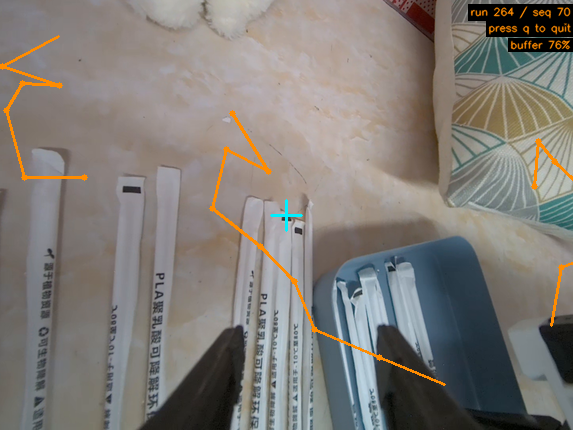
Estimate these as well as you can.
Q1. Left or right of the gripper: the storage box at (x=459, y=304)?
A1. right

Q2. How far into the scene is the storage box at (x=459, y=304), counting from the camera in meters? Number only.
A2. 0.284

